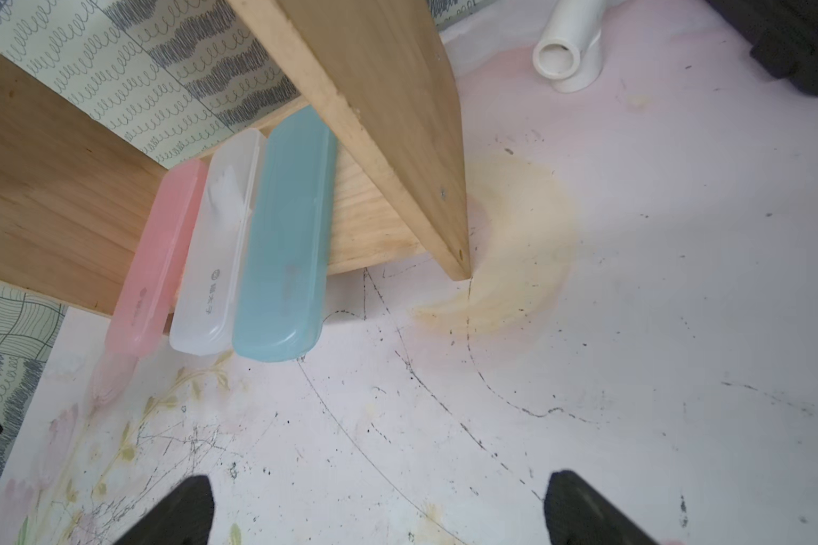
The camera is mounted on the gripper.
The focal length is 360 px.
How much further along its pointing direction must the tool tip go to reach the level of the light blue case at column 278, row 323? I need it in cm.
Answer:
14.9 cm from the fingertips.
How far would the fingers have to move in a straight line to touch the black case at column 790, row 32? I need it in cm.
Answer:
The fingertips are 31.1 cm from the black case at column 790, row 32.
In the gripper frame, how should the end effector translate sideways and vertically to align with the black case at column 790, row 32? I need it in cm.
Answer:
To line the gripper up with the black case at column 790, row 32 in its own frame, it should move 22.9 cm to the right and 11.8 cm up.
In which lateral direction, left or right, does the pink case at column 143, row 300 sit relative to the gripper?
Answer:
Going by the photo, left.
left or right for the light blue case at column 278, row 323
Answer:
Pretty sure it's left.
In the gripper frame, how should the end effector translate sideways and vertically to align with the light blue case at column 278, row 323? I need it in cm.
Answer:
Aligning the claw with the light blue case at column 278, row 323 in the gripper frame takes 6.8 cm to the left and 4.4 cm down.
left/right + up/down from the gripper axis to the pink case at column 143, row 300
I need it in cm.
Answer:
To line the gripper up with the pink case at column 143, row 300 in its own frame, it should move 23.9 cm to the left and 8.6 cm down.
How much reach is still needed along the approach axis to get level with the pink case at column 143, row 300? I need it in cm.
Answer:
Estimated 25.7 cm.
